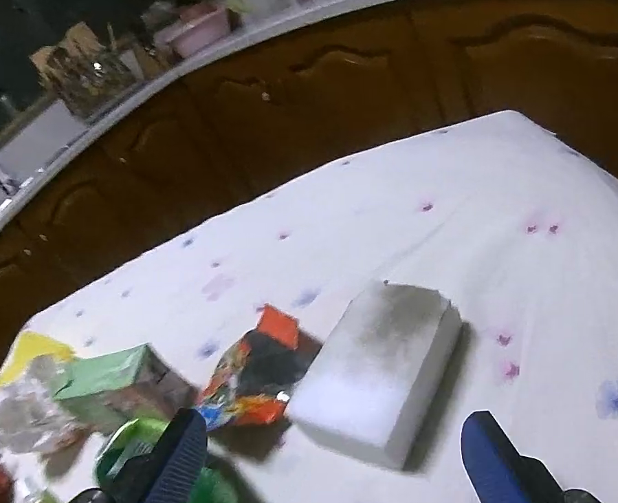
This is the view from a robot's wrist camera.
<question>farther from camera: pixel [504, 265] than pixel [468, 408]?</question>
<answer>yep</answer>
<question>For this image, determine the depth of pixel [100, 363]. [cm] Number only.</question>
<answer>24.4</answer>
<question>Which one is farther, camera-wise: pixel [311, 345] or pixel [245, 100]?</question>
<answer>pixel [245, 100]</answer>
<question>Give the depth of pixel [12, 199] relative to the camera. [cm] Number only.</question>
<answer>124.9</answer>
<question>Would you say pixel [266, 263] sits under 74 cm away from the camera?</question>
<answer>yep</answer>
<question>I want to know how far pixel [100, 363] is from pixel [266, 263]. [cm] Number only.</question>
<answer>14.3</answer>
